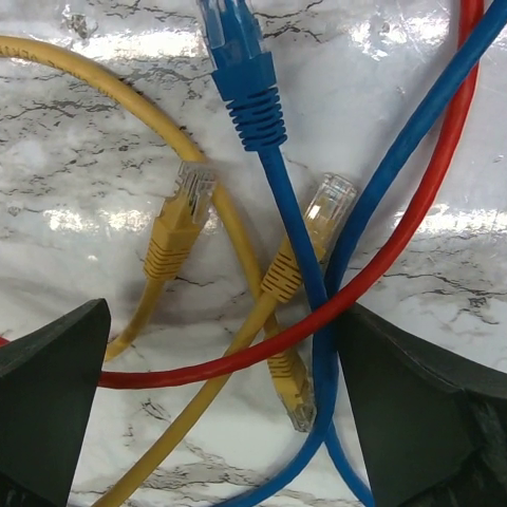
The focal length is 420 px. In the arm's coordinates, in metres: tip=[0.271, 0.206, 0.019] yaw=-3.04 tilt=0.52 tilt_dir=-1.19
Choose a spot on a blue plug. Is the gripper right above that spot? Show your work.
Blue plug: pixel (241, 51)
Spot straight below the gripper: (223, 300)
Gap right in the image: about 0.012 m
Gap up in the image: about 0.081 m
Image right, in the arm's axes = (cos(yaw), sin(yaw)) = (cos(-3.04), sin(-3.04)) = (-0.995, -0.101)
Image up, in the arm's axes = (-sin(yaw), cos(yaw)) = (0.101, -0.995)
Move = gap right * image right + gap up * image up = 0.012 * (-0.995, -0.101) + 0.081 * (0.101, -0.995) = (-0.004, -0.082) m
Target = tip + move = (0.271, 0.206) + (-0.004, -0.082) = (0.267, 0.124) m
Distance to move = sqrt((-0.004)^2 + (-0.082)^2) = 0.082 m
Lined up (within 0.02 m)? 0.082 >= 0.02, so no
